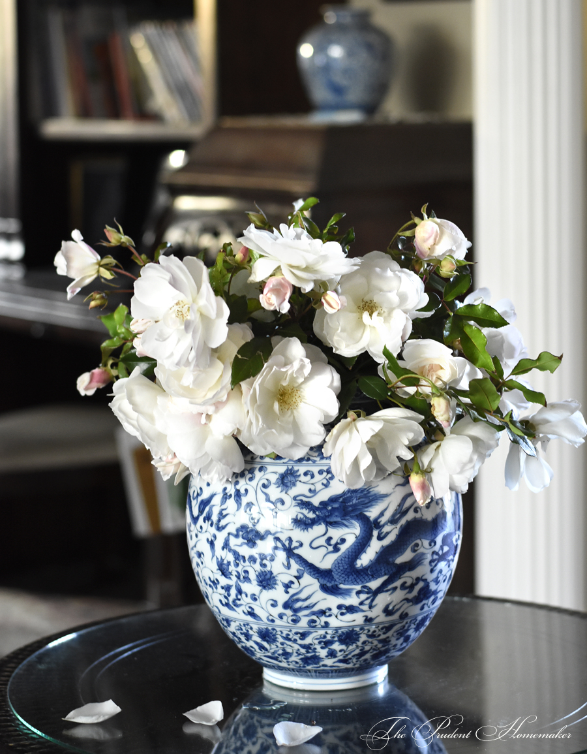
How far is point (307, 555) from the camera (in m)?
1.350
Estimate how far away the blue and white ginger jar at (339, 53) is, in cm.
265.4
